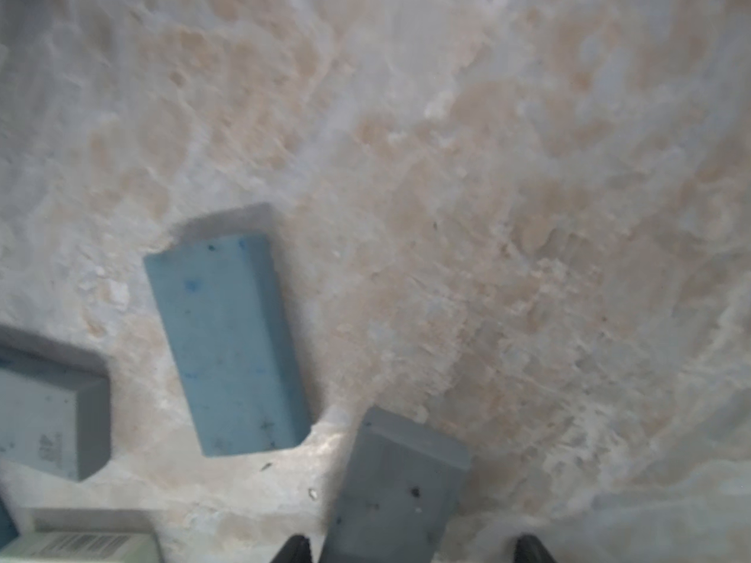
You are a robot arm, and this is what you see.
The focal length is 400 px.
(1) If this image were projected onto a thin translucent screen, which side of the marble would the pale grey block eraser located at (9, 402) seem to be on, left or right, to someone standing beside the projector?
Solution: left
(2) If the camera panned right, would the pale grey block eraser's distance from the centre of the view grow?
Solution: yes
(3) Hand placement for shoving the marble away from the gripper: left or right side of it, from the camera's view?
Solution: left
